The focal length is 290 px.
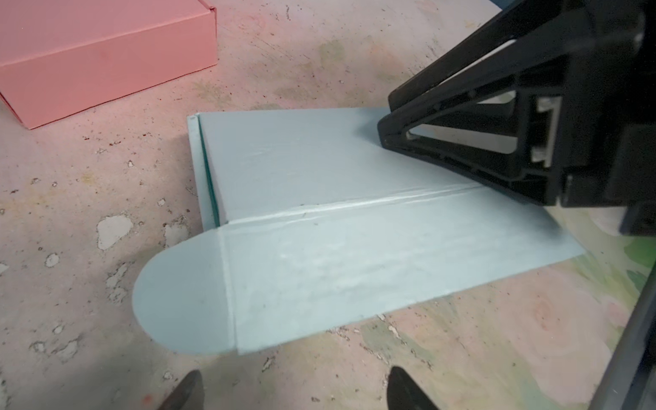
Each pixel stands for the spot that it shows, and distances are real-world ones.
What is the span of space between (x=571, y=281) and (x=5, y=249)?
1.282 ft

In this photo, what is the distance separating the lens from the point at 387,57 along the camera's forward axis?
0.34 m

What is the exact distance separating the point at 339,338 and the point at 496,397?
0.337ft

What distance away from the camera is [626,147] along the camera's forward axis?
0.347 feet

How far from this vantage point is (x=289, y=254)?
0.10m

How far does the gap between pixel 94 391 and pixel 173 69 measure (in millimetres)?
212

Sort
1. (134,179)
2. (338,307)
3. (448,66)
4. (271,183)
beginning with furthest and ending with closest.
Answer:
(134,179) > (448,66) > (271,183) > (338,307)

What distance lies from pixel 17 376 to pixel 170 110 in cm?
17.5

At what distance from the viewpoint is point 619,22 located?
0.312 ft

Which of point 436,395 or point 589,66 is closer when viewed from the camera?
point 589,66

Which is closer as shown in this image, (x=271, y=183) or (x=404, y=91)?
(x=271, y=183)

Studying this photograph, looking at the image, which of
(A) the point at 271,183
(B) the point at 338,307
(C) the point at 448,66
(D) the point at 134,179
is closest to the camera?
(B) the point at 338,307

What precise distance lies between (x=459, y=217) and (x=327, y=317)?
75 mm

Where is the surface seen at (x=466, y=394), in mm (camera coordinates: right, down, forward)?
(82, 106, 179)

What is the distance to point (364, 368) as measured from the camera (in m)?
0.17

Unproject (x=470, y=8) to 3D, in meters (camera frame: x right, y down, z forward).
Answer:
(0.216, -0.283, 0.487)

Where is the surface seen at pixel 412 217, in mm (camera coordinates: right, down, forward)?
(34, 5, 123)

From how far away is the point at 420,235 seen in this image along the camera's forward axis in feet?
0.39

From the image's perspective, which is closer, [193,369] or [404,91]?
[193,369]

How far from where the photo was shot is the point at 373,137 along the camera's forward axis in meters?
0.17

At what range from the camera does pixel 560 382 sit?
0.20 metres

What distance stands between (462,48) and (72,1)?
246 mm

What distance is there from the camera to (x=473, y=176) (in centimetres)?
14.8
